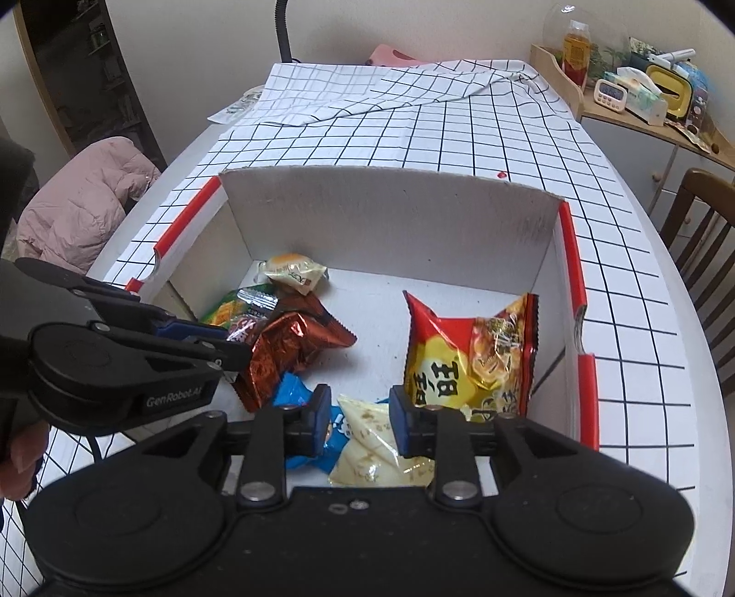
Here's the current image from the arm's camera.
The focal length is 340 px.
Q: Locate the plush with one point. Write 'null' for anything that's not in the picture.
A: null
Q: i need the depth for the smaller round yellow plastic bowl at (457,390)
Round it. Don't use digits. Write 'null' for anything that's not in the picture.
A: null
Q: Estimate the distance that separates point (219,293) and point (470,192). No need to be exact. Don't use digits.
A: Two hundred twenty-seven millimetres
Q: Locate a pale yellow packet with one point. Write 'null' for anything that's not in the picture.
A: (376,450)
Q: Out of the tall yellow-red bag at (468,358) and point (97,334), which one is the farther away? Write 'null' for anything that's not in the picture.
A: The tall yellow-red bag at (468,358)
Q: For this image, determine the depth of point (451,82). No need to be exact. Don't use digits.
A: Five hundred eighty-one millimetres
